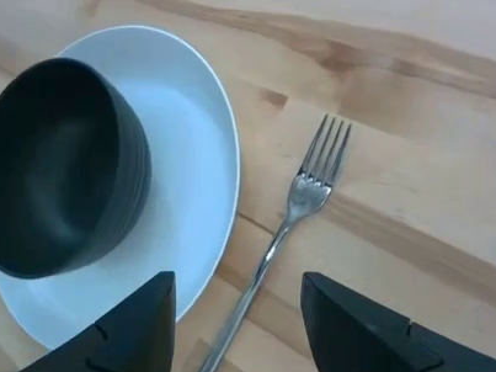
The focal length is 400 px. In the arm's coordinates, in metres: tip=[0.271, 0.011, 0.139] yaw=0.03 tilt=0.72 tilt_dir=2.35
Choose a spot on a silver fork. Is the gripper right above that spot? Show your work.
Silver fork: pixel (281, 240)
Going straight down, the gripper lands at: (358, 284)
Offset right in the picture ≈ -0.048 m
Offset up in the picture ≈ 0.028 m
Picture right, in the arm's axes = (cos(yaw), sin(yaw)) = (cos(0.03), sin(0.03)) = (1.000, 0.030)
Picture up, in the arm's axes = (-sin(yaw), cos(yaw)) = (-0.030, 1.000)
Move = offset right × picture right + offset up × picture up = -0.048 × (1.000, 0.030) + 0.028 × (-0.030, 1.000) = (-0.049, 0.027) m
Goal = tip + move = (0.271, 0.011) + (-0.049, 0.027) = (0.222, 0.038) m
Length of the move = √((-0.049)² + 0.027²) = 0.056 m
Lined up (within 0.02 m)? 0.056 ≥ 0.02, so no
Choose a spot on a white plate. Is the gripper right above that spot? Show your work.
White plate: pixel (188, 185)
Going straight down, the gripper lands at: (358, 284)
Offset right in the picture ≈ -0.119 m
Offset up in the picture ≈ 0.073 m
Picture right, in the arm's axes = (cos(yaw), sin(yaw)) = (cos(0.03), sin(0.03)) = (1.000, 0.030)
Picture up, in the arm's axes = (-sin(yaw), cos(yaw)) = (-0.030, 1.000)
Move = offset right × picture right + offset up × picture up = -0.119 × (1.000, 0.030) + 0.073 × (-0.030, 1.000) = (-0.121, 0.069) m
Goal = tip + move = (0.271, 0.011) + (-0.121, 0.069) = (0.150, 0.080) m
Length of the move = √((-0.121)² + 0.069²) = 0.139 m
Lined up (within 0.02 m)? 0.139 ≥ 0.02, so no
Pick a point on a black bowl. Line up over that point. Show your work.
Black bowl: pixel (59, 166)
Going straight down, the gripper lands at: (358, 284)
Offset right in the picture ≈ -0.222 m
Offset up in the picture ≈ 0.093 m
Picture right, in the arm's axes = (cos(yaw), sin(yaw)) = (cos(0.03), sin(0.03)) = (1.000, 0.030)
Picture up, in the arm's axes = (-sin(yaw), cos(yaw)) = (-0.030, 1.000)
Move = offset right × picture right + offset up × picture up = -0.222 × (1.000, 0.030) + 0.093 × (-0.030, 1.000) = (-0.225, 0.086) m
Goal = tip + move = (0.271, 0.011) + (-0.225, 0.086) = (0.046, 0.097) m
Length of the move = √((-0.225)² + 0.086²) = 0.241 m
Lined up before moving (within 0.02 m)? 0.241 ≥ 0.02, so no
